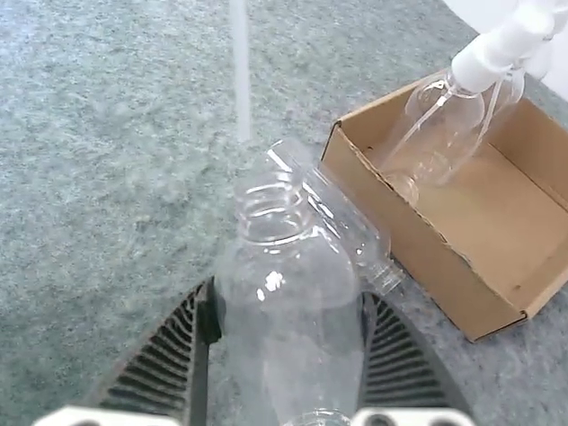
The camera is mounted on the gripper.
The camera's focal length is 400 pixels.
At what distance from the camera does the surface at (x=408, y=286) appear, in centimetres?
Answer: 27.1 centimetres
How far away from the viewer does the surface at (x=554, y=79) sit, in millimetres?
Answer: 420 millimetres
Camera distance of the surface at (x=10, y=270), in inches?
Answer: 8.9 inches
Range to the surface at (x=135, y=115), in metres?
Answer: 0.303 metres
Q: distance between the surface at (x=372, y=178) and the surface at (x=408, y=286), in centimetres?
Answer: 7.7 centimetres
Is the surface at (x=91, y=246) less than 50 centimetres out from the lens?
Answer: yes
